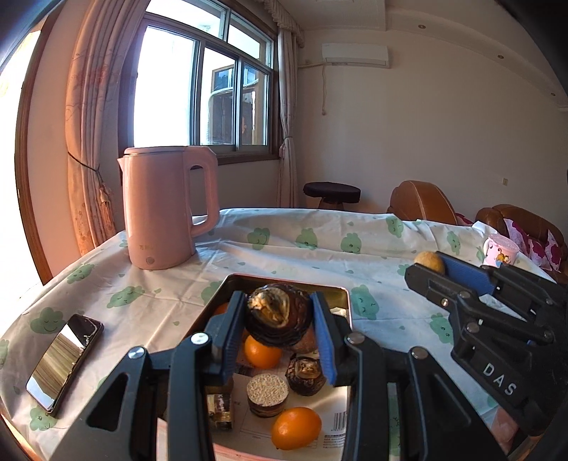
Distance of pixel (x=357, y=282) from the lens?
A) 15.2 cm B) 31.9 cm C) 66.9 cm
B)
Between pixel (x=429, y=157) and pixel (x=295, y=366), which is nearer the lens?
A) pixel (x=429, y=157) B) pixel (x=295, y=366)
B)
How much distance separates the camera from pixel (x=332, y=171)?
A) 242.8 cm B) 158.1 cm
A)
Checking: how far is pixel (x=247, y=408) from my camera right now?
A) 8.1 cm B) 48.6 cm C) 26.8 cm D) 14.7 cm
D)
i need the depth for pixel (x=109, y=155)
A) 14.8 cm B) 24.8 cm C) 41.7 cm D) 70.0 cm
D)
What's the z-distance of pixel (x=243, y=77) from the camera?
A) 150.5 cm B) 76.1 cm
A)
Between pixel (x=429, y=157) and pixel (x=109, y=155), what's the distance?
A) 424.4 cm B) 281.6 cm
B)
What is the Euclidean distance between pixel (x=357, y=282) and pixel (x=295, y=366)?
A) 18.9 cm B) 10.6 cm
A)
